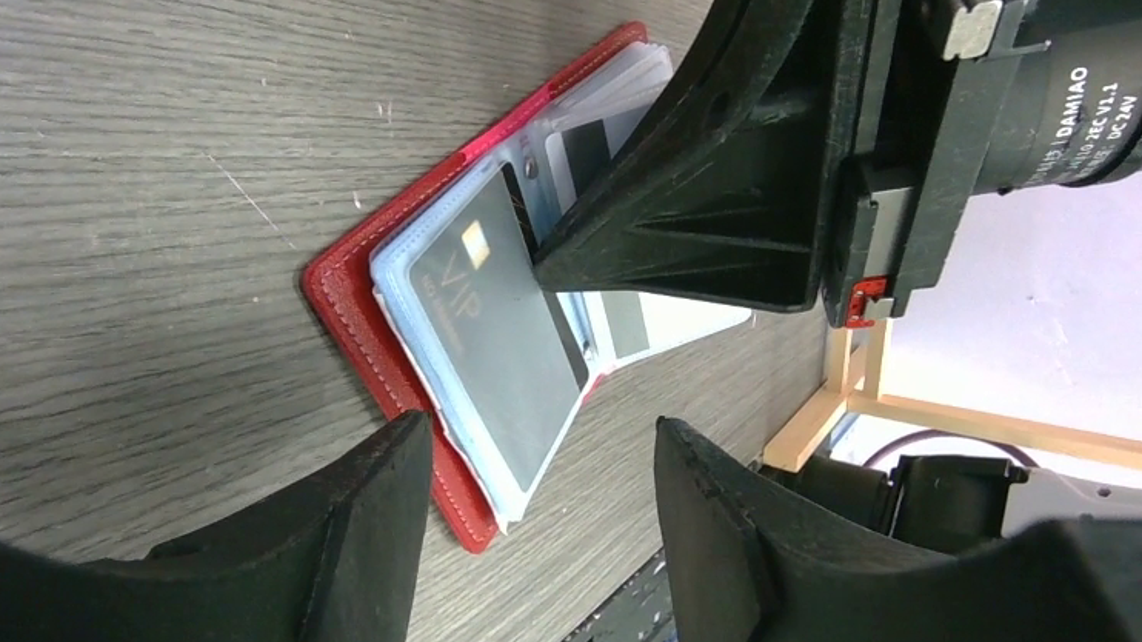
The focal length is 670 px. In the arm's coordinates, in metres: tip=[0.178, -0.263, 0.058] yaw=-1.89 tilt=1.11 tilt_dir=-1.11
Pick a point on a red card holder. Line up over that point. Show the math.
Red card holder: at (337, 276)
Spot straight below the gripper: (431, 404)
Offset right in the image: about -0.020 m
Offset up in the image: about 0.033 m
Image right, in the arm's axes = (cos(yaw), sin(yaw)) = (cos(-1.89), sin(-1.89)) = (-0.314, -0.949)
Image up, in the arm's axes = (-sin(yaw), cos(yaw)) = (0.949, -0.314)
Move = offset right * image right + offset up * image up = -0.020 * (-0.314, -0.949) + 0.033 * (0.949, -0.314) = (0.038, 0.009) m
New position = tip + move = (0.178, -0.263) + (0.038, 0.009) = (0.216, -0.254) m
Distance to move = sqrt(0.038^2 + 0.009^2) = 0.039 m
Lined up before moving (within 0.02 m)? 0.039 >= 0.02, so no
